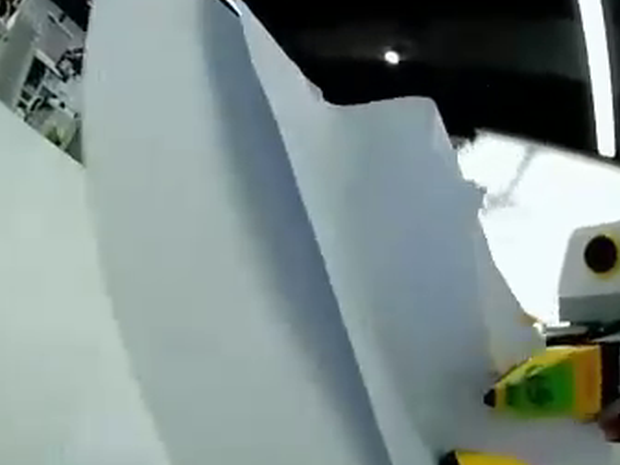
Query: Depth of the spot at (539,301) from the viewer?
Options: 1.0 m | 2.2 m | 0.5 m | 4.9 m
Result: 2.2 m
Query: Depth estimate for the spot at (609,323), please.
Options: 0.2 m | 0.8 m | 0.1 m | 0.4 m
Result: 0.2 m
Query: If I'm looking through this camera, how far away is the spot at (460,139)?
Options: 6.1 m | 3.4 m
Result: 3.4 m
